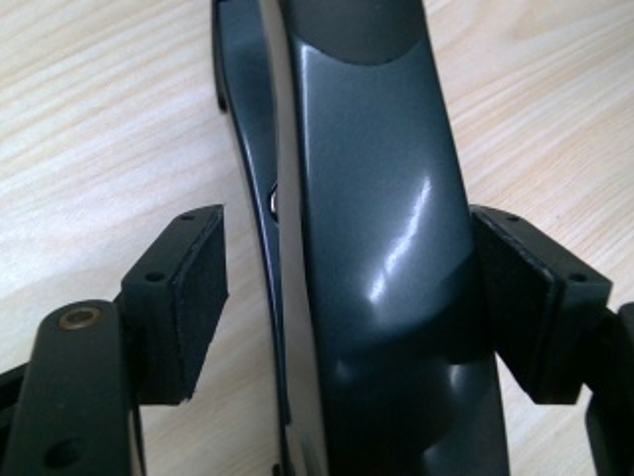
**In this image, which is closer: pixel [569, 189] or the glossy dark grey plastic stapler at [381, 246]?**
Pretty sure it's the glossy dark grey plastic stapler at [381, 246].

**dist pixel [567, 74] to the glossy dark grey plastic stapler at [381, 246] in millimeters?**
It's about 177 mm.

**distance from camera to pixel [567, 74] in millimeters?**
Somewhere near 202 mm.

**How far off is pixel [84, 149] from whoever took this picture in millimeters?**
155 mm.

**In this picture, how far from the camera is pixel [230, 352] in millimeters?**
Somewhere near 148 mm.

